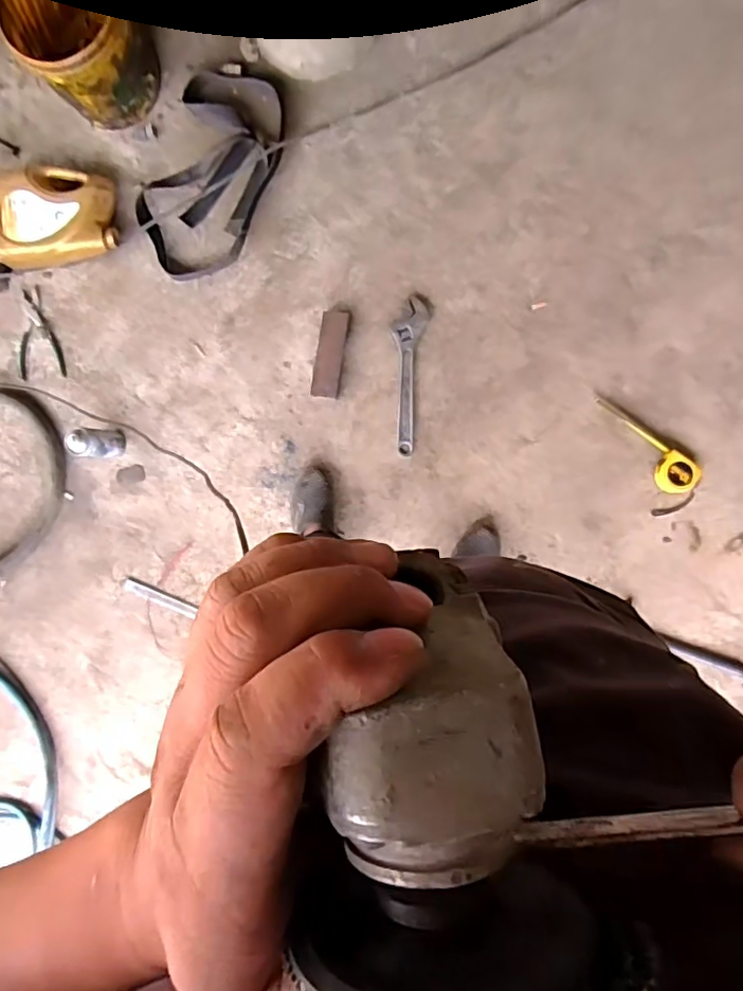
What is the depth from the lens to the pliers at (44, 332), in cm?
155.7
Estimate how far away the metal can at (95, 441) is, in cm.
143.6
